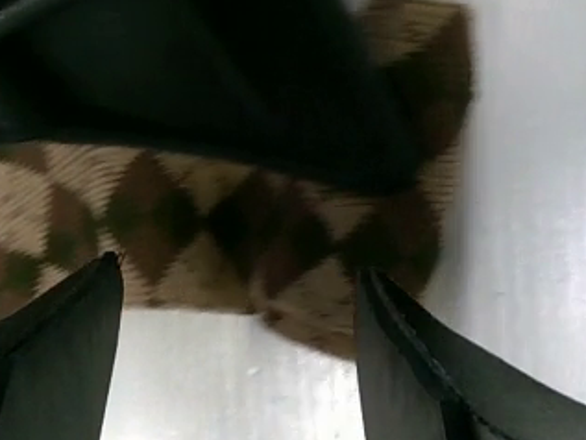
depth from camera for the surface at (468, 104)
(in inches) 6.6 inches
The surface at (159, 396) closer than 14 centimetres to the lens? Nope
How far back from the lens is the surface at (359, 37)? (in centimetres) 13.2 centimetres
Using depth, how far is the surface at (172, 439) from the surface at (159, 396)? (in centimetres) 1.3 centimetres
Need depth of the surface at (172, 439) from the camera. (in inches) 8.5 inches
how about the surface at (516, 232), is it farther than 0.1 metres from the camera Yep
